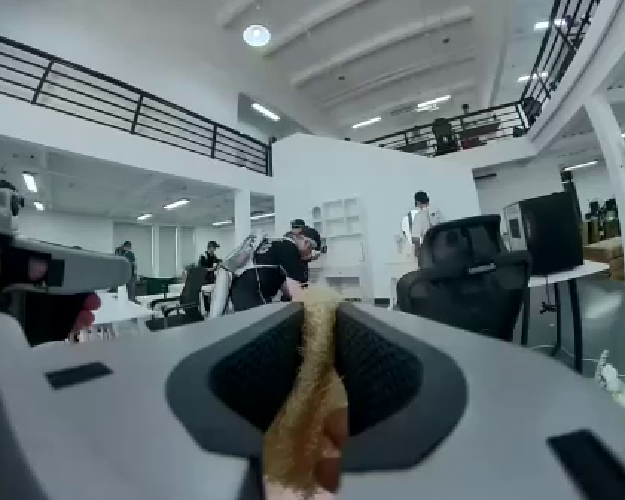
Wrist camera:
Of the surface at (491, 149) and the surface at (323, 314), the one in front from the camera's view is the surface at (323, 314).
Measured point to point, the surface at (506, 182) and the surface at (490, 24) are three hundred thirty-six centimetres apart.
From the surface at (491, 149) to the surface at (323, 314) it is five hundred thirty-four centimetres.
Relative to the camera, the surface at (226, 69) sits at a depth of three hundred fifty-six centimetres.
The surface at (490, 24) has a depth from the camera of two hundred eighteen centimetres.
Relative to the camera, the surface at (411, 252) sits at a depth of three hundred twenty-nine centimetres.
